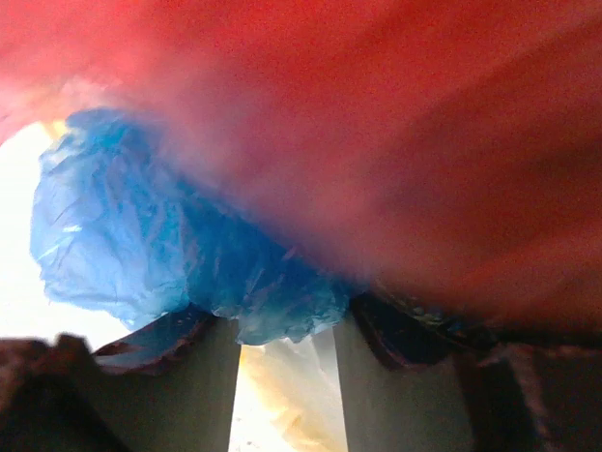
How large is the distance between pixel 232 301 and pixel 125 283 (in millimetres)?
29

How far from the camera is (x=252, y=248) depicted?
10.7 cm

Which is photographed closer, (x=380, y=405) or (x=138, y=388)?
(x=138, y=388)

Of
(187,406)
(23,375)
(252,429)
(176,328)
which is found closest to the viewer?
(23,375)

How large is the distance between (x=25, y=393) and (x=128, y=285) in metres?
0.081

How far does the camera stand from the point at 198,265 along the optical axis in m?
0.105

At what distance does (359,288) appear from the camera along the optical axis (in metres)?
0.111

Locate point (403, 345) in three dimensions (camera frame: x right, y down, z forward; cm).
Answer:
(1.9, 2.3, 8.0)

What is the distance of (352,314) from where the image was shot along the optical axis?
4.14 inches

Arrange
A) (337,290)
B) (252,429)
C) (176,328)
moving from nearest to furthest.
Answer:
(176,328) < (337,290) < (252,429)

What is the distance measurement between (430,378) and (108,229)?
9.2 centimetres

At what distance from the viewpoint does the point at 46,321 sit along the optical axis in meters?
0.211

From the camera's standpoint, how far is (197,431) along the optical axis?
7.0 cm

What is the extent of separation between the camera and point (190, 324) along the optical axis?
0.299ft

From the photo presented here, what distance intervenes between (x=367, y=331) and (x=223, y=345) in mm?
33

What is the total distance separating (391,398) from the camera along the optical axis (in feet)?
0.206

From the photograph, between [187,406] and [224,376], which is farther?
[224,376]

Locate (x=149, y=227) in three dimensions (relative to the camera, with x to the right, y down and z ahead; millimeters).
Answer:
(-39, 1, 106)

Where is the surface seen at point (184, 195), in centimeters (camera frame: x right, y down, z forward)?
(-3.0, -0.8, 10.6)

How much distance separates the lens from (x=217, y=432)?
9.0 centimetres

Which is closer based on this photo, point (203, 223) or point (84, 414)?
point (84, 414)

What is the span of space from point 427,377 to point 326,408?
0.605 feet
